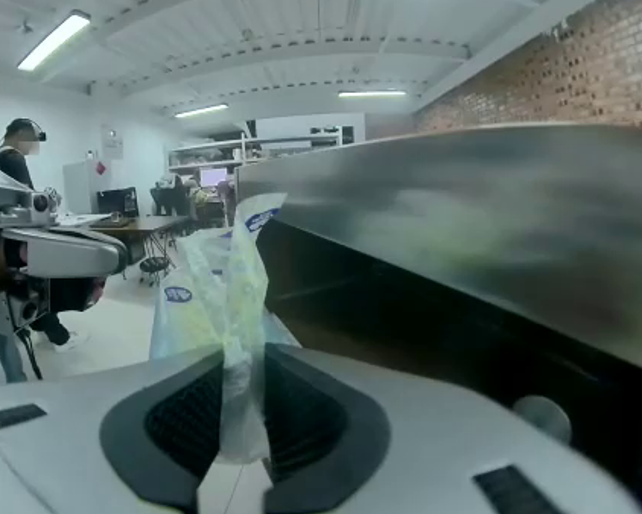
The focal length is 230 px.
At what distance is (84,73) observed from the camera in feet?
4.853

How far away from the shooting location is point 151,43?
4.830 feet

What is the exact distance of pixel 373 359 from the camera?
0.377 m

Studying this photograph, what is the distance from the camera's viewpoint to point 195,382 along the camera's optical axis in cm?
7.0

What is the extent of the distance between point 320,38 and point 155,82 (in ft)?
8.453

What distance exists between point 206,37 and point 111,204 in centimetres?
246.7

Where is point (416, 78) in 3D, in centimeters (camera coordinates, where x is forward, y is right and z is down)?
(278.1, 153.7, -247.4)

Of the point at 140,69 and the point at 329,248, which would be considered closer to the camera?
the point at 329,248

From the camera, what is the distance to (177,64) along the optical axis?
2.091 meters

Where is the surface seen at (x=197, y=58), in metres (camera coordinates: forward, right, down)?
(2.057, -1.498, -2.656)

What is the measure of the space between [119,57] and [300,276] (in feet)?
11.926

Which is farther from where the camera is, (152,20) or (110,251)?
(152,20)

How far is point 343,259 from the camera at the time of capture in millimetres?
598

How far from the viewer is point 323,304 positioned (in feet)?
1.678

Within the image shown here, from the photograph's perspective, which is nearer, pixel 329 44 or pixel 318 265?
pixel 318 265

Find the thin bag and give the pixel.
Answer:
(219, 280)

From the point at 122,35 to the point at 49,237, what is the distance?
3174 millimetres

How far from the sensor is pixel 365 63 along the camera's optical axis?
97.18 inches
